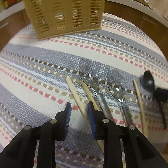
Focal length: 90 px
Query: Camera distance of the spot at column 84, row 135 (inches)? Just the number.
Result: 4.4
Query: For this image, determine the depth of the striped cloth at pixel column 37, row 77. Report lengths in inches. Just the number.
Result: 5.7
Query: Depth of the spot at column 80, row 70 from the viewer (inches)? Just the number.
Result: 6.0
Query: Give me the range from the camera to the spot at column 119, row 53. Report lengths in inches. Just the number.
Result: 6.8
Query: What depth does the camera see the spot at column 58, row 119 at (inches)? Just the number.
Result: 3.2
